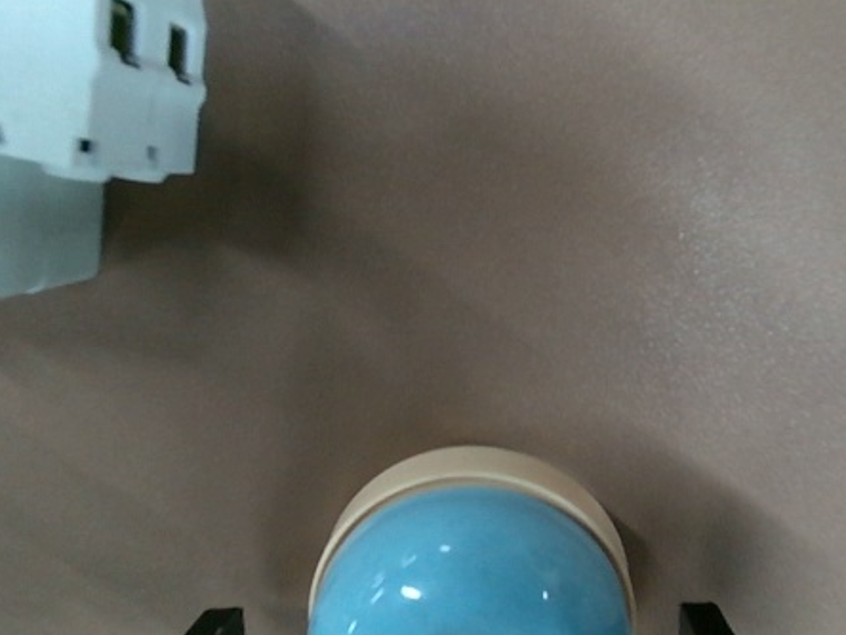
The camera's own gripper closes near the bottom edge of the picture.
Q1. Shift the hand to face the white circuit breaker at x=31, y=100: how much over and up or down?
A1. 2.1 inches left and 4.0 inches up should do it.

